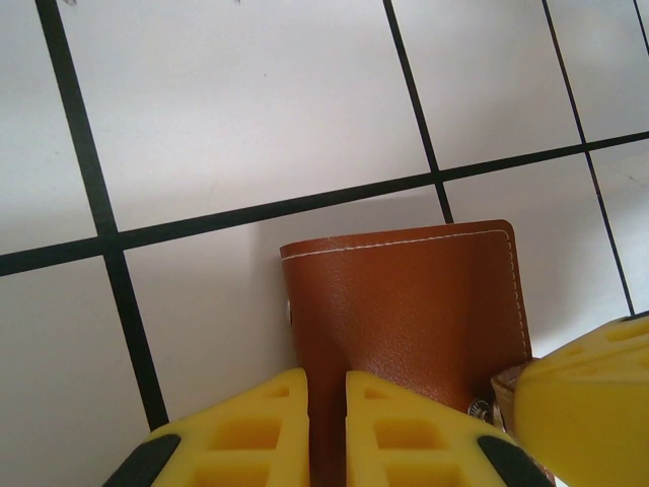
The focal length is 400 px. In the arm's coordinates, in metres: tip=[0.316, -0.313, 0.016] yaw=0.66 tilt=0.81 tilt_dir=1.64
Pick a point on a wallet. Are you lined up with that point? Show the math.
Wallet: pixel (418, 308)
Where the gripper would land if lowered straight down: (328, 392)
Gap right in the image ≈ 0.021 m
Gap up in the image ≈ 0.019 m
Image right, in the arm's axes = (cos(yaw), sin(yaw)) = (cos(0.66), sin(0.66)) = (0.790, 0.613)
Image up, in the arm's axes = (-sin(yaw), cos(yaw)) = (-0.613, 0.790)
Move = gap right * image right + gap up * image up = 0.021 * (0.790, 0.613) + 0.019 * (-0.613, 0.790) = (0.005, 0.028) m
Target = tip + move = (0.316, -0.313) + (0.005, 0.028) = (0.321, -0.285) m
Length of the move = sqrt(0.005^2 + 0.028^2) = 0.028 m
Lined up (within 0.02 m)? 0.028 >= 0.02, so no
